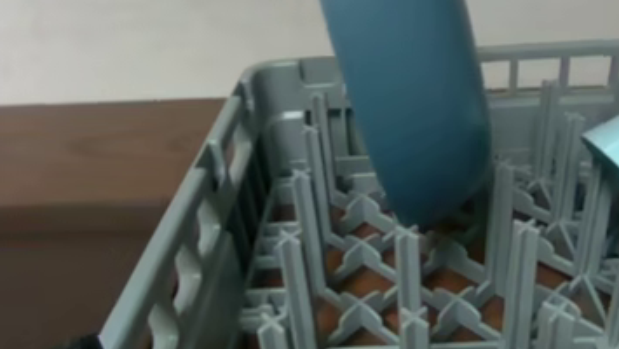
Question: If I'm looking through this camera, how far away is pixel x=276, y=86?
Answer: ~0.433 m.

Question: What is the distance between the camera and pixel x=367, y=271?
Answer: ~0.359 m.

Question: Pixel x=442, y=285 is how far from the camera?
Answer: ~0.342 m.

Question: Which is the more faraway one, pixel x=241, y=323 or pixel x=255, y=191?
Answer: Pixel x=255, y=191.

